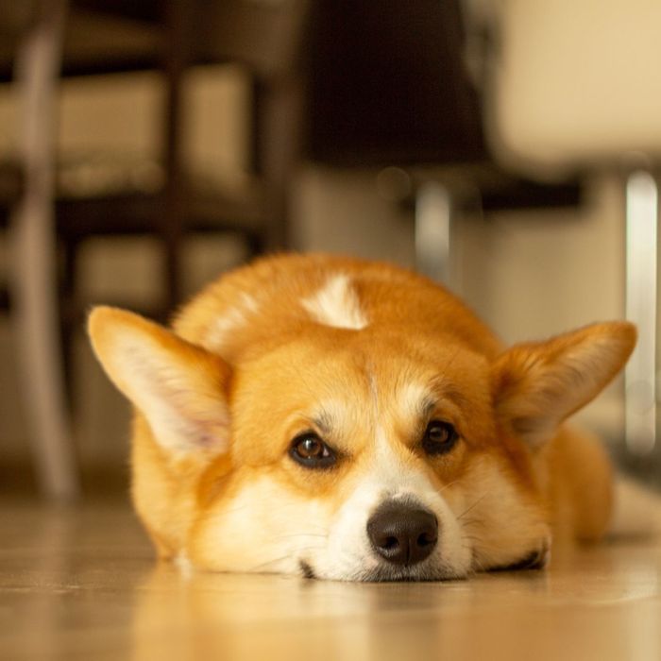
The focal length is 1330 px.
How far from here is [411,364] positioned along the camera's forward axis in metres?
1.70

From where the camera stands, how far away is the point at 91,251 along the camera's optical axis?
5.18 metres

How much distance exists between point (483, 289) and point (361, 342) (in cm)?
452

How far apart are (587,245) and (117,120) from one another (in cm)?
218

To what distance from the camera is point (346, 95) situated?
5137mm

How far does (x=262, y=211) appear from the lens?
12.5ft

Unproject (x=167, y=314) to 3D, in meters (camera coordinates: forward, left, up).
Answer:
(3.37, 0.41, 0.04)

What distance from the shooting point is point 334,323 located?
1.88m

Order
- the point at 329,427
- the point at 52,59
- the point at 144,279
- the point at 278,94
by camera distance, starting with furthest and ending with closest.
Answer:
the point at 144,279 → the point at 278,94 → the point at 52,59 → the point at 329,427

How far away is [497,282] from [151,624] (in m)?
5.13

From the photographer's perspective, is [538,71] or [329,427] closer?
[329,427]

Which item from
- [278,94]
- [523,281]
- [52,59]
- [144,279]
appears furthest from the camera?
[523,281]

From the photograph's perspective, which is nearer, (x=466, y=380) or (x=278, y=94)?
(x=466, y=380)

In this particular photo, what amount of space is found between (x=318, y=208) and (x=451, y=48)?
4.17ft

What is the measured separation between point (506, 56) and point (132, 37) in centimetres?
98

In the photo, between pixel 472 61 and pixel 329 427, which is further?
pixel 472 61

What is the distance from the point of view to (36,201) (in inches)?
126

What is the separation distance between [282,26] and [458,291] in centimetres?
251

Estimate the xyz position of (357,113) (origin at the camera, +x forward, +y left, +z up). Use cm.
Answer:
(512, -10, 84)

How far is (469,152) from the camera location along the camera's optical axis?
4840mm

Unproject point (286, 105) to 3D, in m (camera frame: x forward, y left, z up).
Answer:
(3.95, 0.13, 0.67)

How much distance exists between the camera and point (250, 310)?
1982mm

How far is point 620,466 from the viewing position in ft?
11.8
